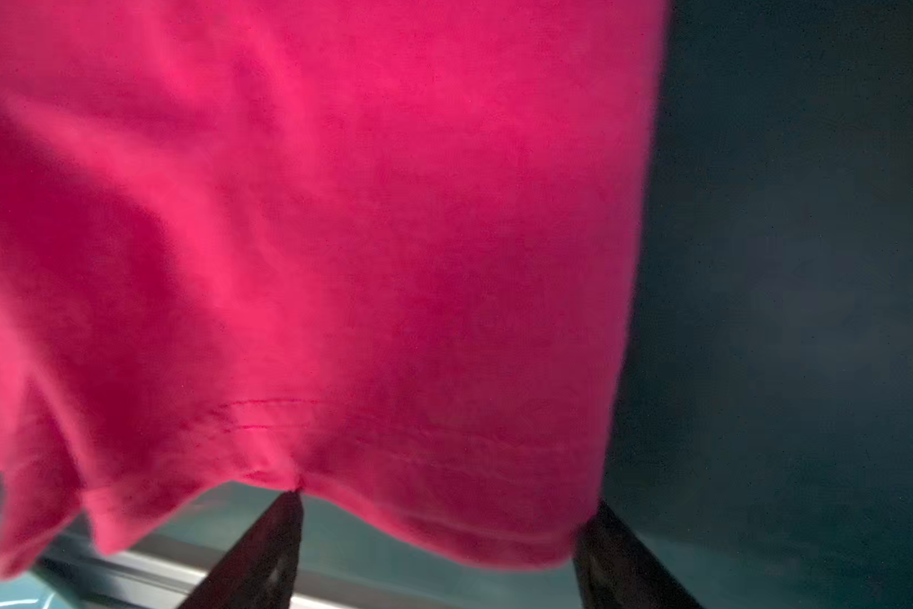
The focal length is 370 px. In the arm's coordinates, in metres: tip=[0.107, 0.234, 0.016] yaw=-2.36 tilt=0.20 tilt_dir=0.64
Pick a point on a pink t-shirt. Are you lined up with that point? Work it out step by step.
Pink t-shirt: pixel (265, 223)
Going straight down, the gripper lands at: (421, 520)
Gap right in the picture ≈ -0.029 m
Gap up in the picture ≈ 0.070 m
Picture right, in the arm's axes = (cos(yaw), sin(yaw)) = (cos(-2.36), sin(-2.36)) = (-0.710, -0.704)
Picture up, in the arm's axes = (-sin(yaw), cos(yaw)) = (0.704, -0.710)
Move = gap right × picture right + gap up × picture up = -0.029 × (-0.710, -0.704) + 0.070 × (0.704, -0.710) = (0.070, -0.029) m
Goal = tip + move = (0.107, 0.234) + (0.070, -0.029) = (0.177, 0.205) m
Distance to move = √(0.070² + (-0.029)²) = 0.076 m
Lined up (within 0.02 m)? 0.076 ≥ 0.02, so no
